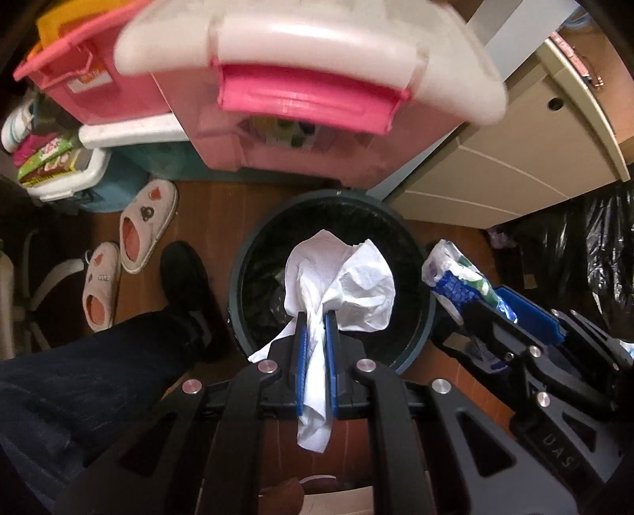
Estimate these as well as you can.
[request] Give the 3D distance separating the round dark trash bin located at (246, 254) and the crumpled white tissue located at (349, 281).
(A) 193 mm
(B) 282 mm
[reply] A
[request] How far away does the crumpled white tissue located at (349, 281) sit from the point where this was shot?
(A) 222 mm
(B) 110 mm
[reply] B
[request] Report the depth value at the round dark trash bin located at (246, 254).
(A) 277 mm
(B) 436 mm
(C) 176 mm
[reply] A
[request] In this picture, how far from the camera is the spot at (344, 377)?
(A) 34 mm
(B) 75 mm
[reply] B
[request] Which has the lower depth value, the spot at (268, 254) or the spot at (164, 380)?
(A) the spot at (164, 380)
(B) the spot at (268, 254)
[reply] A
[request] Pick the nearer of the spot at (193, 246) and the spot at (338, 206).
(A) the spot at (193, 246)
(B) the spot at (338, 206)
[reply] B
